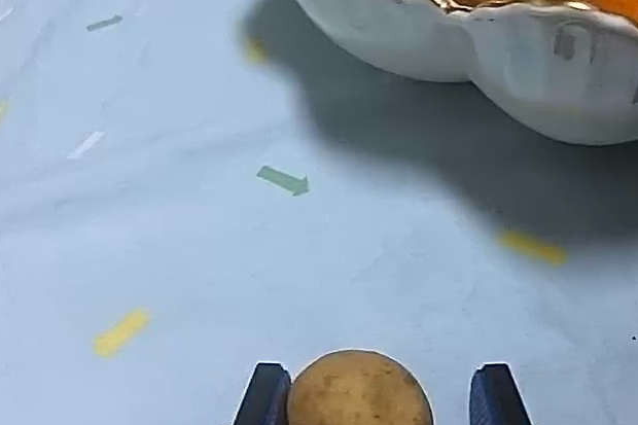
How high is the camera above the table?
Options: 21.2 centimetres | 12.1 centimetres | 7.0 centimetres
12.1 centimetres
